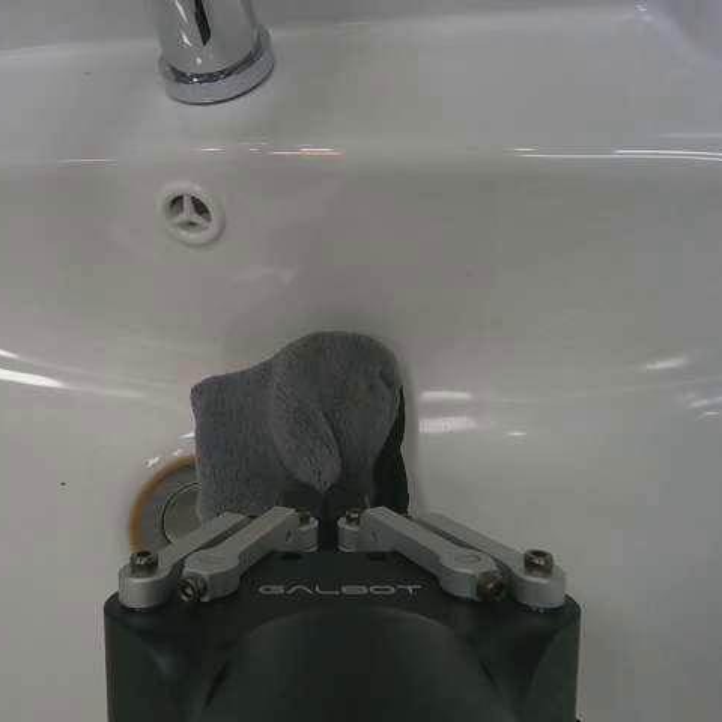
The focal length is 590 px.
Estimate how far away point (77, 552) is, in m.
0.267
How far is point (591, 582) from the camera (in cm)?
21.3
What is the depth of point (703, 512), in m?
0.210
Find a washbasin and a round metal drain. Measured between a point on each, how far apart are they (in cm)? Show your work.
Washbasin: at (516, 191), depth: about 20.1 cm
Round metal drain: at (193, 217), depth: about 24.1 cm
Gap in the image plane: about 11.8 cm
Depth gap = 24.1 - 20.1 = 4.0 cm
Total distance = sqrt(gap in the image plane^2 + depth gap^2) = sqrt(11.8^2 + 4.0^2) = 12.5 cm
